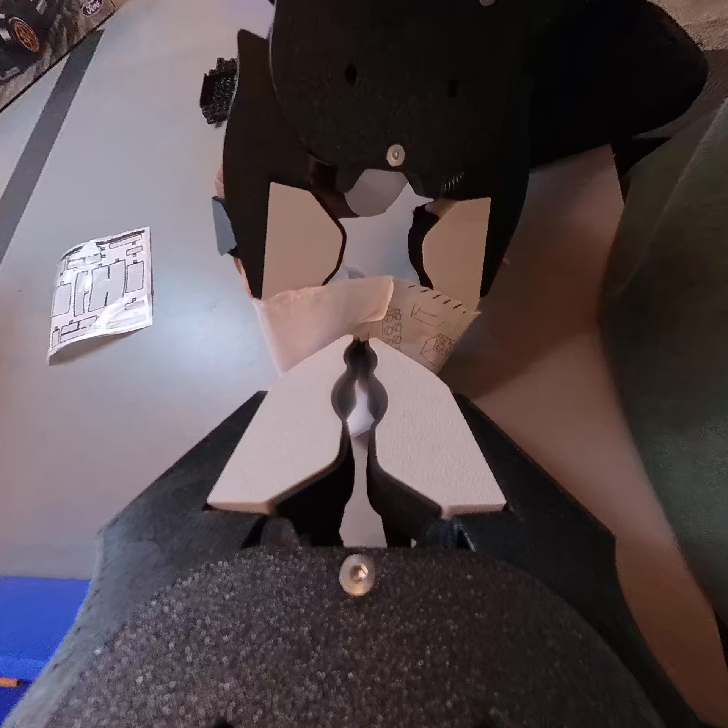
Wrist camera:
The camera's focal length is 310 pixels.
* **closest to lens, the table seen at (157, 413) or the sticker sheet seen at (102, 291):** The table.
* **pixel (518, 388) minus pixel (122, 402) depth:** -2.1 in.
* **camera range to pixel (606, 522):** 6.1 in.
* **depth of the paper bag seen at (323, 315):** 4.9 in.
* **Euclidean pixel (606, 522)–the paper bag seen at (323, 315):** 6.9 in.
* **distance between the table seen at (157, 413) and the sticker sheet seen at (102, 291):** 5.2 in.
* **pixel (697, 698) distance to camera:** 5.1 in.
